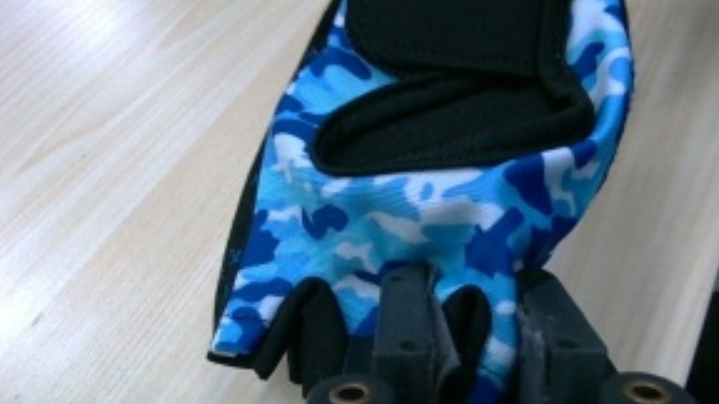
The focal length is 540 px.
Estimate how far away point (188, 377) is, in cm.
15.9
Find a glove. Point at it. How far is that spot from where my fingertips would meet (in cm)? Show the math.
Where the fingertips would meet: pixel (468, 305), depth ≈ 11.4 cm
Glove: pixel (435, 158), depth ≈ 9.0 cm
Ahead = object depth − fingertip depth = 9.0 − 11.4 = -2.4 cm
Right of the fingertips ≈ -0.7 cm
Down from the fingertips ≈ -2.6 cm
Distance = √(ahead² + right² + down²) = √((-2.4)² + (-0.7)² + (-2.6)²) = 3.6 cm
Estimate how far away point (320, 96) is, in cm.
10.3
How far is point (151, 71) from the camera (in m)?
0.251
